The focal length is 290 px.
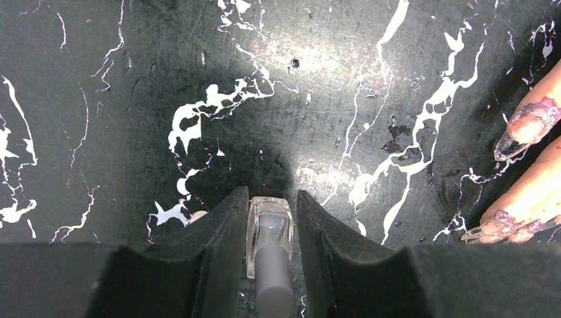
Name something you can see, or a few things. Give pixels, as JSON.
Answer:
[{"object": "clear nail polish bottle", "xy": [269, 228]}]

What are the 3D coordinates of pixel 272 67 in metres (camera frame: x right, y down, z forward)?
(-0.001, -0.049, 0.148)

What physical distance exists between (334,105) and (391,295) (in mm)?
130

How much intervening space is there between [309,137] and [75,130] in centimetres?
12.3

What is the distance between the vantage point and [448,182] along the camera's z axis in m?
0.176

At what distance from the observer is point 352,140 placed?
0.163 meters

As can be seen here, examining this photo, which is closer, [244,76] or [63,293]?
[63,293]

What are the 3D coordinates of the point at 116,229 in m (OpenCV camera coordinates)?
(-0.091, 0.039, 0.162)

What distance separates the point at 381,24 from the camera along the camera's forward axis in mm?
148

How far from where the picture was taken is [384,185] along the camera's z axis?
0.565ft

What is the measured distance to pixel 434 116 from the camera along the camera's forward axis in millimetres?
164

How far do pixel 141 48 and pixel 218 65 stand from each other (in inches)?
1.49

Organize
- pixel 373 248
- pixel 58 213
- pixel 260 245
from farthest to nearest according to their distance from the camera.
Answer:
pixel 58 213
pixel 260 245
pixel 373 248

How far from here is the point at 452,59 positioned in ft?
0.514

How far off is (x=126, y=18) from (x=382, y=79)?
133 millimetres

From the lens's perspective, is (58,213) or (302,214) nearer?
(302,214)

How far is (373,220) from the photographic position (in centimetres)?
17.8

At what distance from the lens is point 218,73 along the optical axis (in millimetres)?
146
